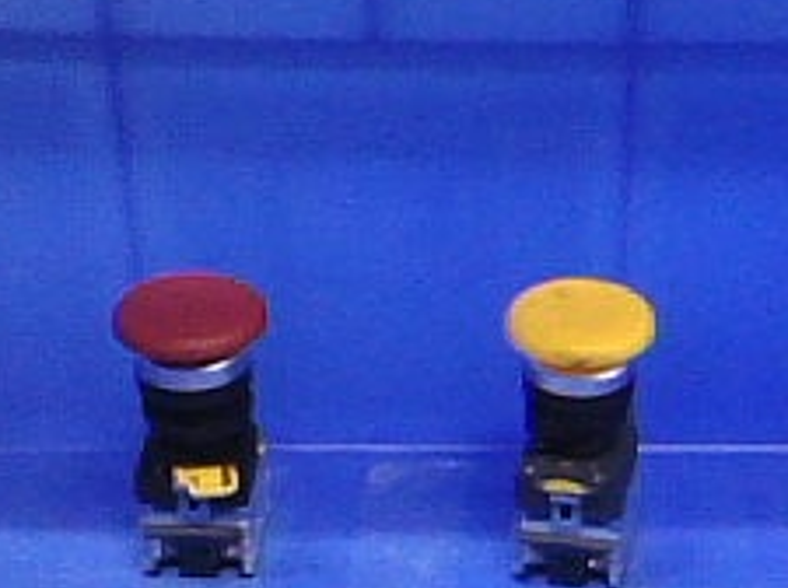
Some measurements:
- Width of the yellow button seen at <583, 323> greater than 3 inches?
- no
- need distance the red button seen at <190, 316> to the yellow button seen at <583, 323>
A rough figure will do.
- Roughly 4 inches in a straight line.
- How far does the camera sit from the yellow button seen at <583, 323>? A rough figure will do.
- It's roughly 16 inches from the lens.
